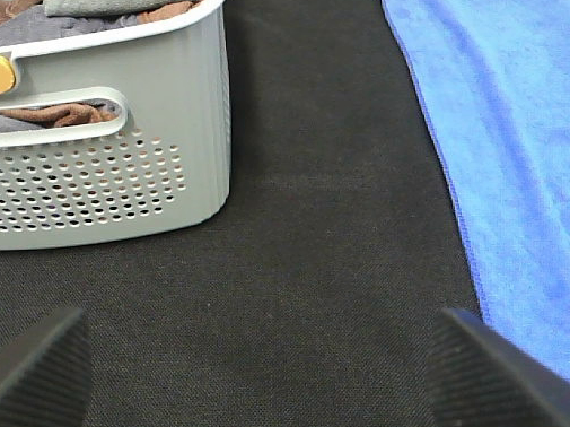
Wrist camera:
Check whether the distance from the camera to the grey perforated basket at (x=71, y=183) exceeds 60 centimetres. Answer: No
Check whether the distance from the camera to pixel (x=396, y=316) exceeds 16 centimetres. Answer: Yes
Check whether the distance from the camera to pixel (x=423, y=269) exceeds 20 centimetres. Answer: Yes
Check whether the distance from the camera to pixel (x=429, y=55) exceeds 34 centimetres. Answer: Yes
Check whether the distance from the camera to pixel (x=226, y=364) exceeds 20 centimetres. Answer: Yes
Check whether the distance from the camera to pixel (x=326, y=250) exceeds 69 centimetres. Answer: No
